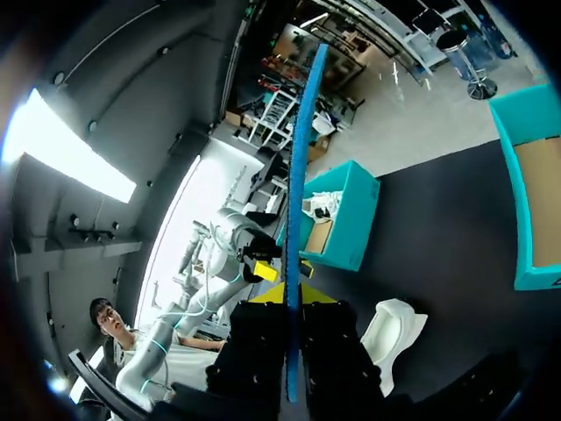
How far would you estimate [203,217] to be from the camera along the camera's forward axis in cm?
422.7

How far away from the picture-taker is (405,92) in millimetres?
1762

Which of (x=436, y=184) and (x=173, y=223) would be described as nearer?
(x=436, y=184)

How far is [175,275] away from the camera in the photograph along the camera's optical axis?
1.244 metres

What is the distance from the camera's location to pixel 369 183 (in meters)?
0.536

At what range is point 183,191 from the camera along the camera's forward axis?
13.356ft

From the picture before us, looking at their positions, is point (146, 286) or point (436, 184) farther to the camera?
point (146, 286)

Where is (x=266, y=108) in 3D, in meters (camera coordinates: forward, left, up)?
(3.161, 0.559, 2.118)

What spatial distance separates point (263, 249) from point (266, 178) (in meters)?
3.237

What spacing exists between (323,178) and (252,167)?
441.3 cm

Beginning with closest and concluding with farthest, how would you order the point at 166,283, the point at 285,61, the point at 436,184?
the point at 436,184 → the point at 166,283 → the point at 285,61

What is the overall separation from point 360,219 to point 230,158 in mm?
4769

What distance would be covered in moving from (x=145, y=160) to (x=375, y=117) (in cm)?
449.0

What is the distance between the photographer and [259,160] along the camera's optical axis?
4672mm

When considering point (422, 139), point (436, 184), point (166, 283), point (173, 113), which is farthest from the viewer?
point (173, 113)

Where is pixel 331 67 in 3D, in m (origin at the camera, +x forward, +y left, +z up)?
(3.834, -1.039, 4.116)

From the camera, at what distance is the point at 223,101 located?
12.440 feet

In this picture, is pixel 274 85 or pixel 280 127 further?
pixel 280 127

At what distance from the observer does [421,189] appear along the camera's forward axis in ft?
1.329

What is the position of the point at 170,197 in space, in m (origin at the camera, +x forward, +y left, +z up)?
(3.923, 3.161, 0.462)

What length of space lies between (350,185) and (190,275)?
1.475 m

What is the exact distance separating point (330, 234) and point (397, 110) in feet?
7.692

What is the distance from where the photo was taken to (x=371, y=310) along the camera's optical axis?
0.386 m
